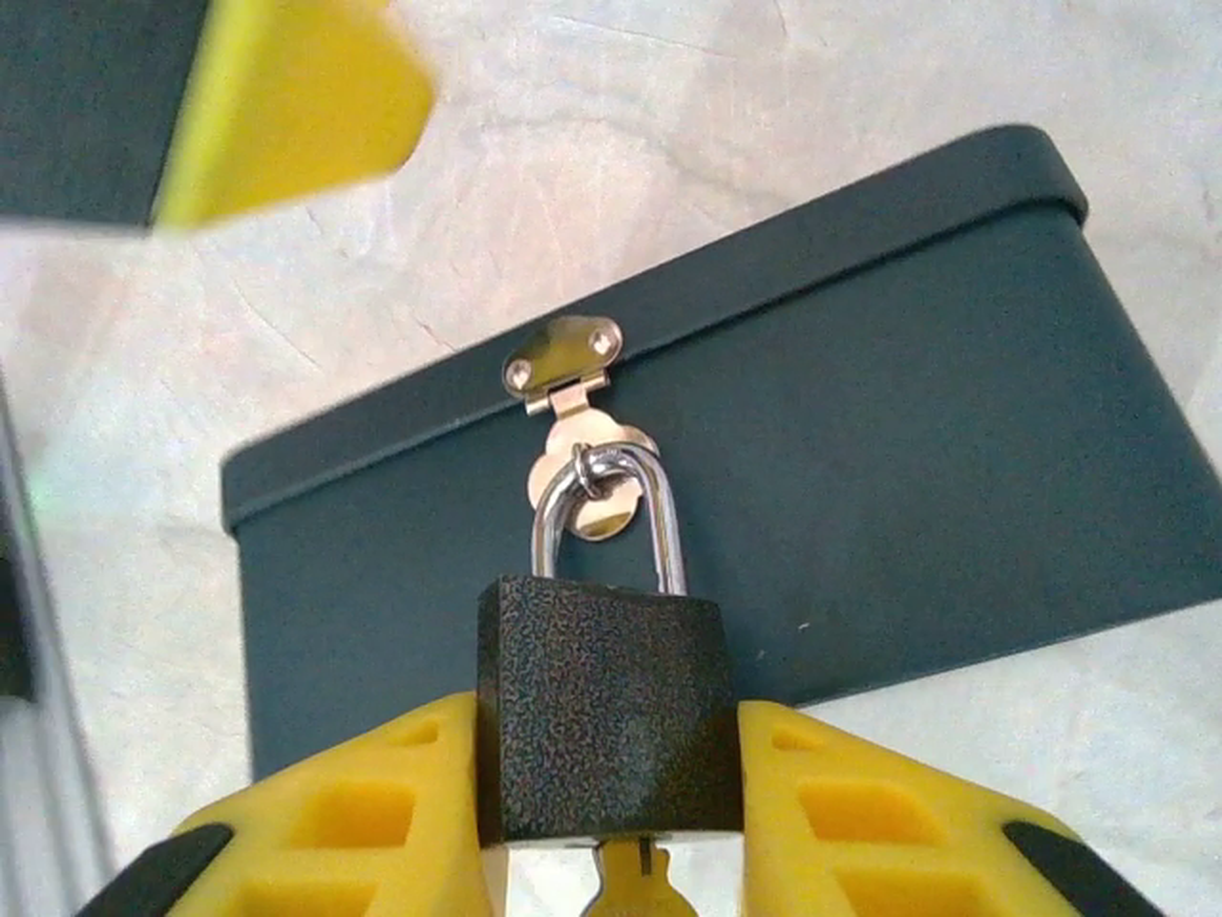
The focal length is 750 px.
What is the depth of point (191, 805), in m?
0.294
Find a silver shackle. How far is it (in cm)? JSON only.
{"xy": [663, 518], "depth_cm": 10.9}
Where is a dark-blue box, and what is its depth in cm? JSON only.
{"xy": [898, 400], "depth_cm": 10.9}
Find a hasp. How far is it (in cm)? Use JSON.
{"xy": [564, 363], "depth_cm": 12.7}
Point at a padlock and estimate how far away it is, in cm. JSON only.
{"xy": [608, 661], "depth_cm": 8.2}
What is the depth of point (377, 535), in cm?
13.8
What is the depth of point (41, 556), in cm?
37.5
